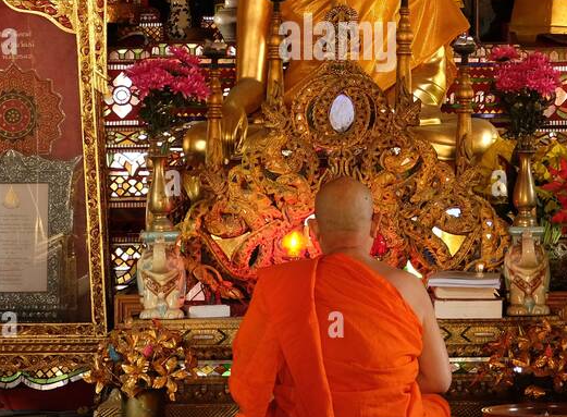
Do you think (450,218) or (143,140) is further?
(143,140)

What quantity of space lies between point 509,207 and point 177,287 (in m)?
2.32

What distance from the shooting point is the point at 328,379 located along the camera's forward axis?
557 cm

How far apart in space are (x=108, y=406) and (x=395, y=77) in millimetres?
1979

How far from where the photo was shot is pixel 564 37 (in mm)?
9406

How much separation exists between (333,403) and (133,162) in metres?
3.34

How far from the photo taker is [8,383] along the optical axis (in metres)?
7.73

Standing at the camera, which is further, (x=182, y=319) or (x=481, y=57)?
(x=481, y=57)

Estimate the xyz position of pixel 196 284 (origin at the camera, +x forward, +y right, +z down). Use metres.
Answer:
(7.11, -0.34, 0.30)

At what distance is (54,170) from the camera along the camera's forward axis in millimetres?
7839

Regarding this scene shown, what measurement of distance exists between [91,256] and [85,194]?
27 centimetres

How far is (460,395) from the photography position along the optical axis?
676 centimetres

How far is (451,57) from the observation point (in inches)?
338

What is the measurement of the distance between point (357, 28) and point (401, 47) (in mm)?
1143

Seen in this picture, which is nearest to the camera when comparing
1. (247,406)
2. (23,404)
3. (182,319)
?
(247,406)

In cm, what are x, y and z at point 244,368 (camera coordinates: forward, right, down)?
(564, -12, 50)

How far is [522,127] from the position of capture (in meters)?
8.17

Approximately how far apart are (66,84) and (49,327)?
1053 mm

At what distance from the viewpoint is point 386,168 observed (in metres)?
6.94

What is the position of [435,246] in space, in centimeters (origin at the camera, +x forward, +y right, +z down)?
(694, 59, 15)

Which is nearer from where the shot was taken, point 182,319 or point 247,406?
point 247,406

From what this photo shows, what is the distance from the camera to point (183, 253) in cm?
701

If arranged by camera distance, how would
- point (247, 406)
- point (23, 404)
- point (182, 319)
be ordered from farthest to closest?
point (23, 404), point (182, 319), point (247, 406)
